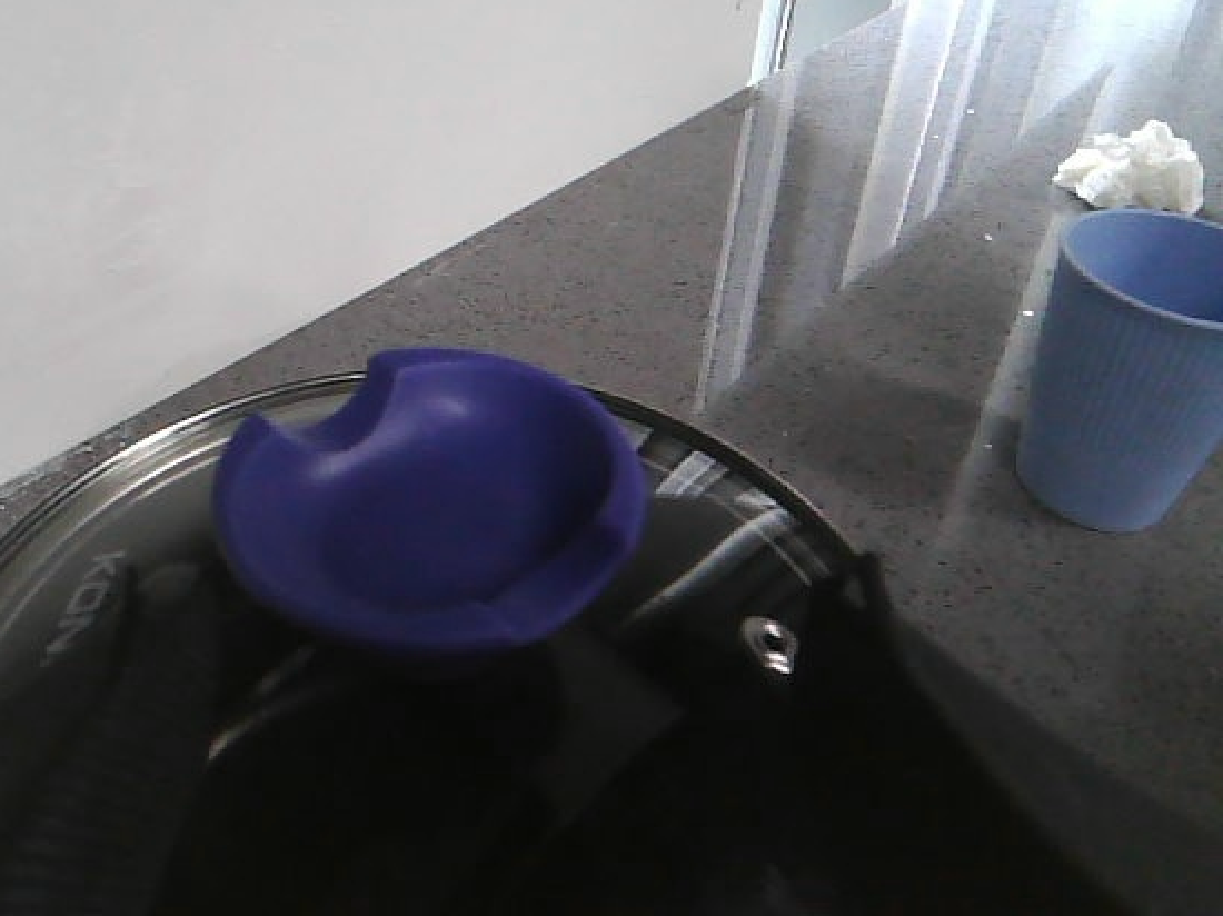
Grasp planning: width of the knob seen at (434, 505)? 2.5 inches
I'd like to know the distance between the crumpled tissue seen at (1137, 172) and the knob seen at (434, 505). 23.3 inches
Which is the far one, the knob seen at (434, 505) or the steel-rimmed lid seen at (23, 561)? The steel-rimmed lid
